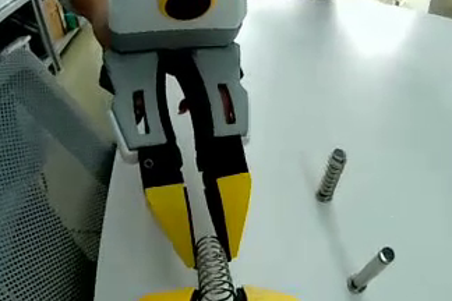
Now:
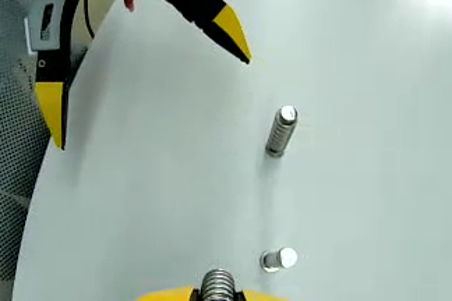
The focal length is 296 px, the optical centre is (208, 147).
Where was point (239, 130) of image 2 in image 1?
[284, 187]
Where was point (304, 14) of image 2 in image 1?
[295, 87]
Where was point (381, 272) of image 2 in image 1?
[437, 258]
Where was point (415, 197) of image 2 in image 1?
[434, 196]
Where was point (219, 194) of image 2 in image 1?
[290, 242]
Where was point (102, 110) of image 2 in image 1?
hidden
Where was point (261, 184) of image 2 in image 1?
[323, 227]
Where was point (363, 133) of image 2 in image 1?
[377, 163]
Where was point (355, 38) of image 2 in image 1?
[340, 95]
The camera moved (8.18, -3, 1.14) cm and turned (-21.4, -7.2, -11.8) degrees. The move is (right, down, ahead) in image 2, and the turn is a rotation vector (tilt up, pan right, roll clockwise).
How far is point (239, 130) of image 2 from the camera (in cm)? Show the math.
Same point in image 1: (284, 187)
Lens distortion: small
With the camera's turn undone = (284, 187) rotated by (21.4, 7.2, 11.8) degrees = (328, 95)
Parallax in x = 328 - 239 = 89 px
Pixels from centre = 328 - 208 = 120 px
Depth = (focal length * move right - pixels from centre * move ahead) / parallax = (296 * 8.18 - 120 * 1.14) / 89 = (2421.28 - 136.8) / 89 = 2284.48 / 89 = 25.7 cm
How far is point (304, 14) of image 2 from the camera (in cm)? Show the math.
Same point in image 1: (295, 87)
Lens distortion: too large to triangulate
Depth ≈ 31.3 cm
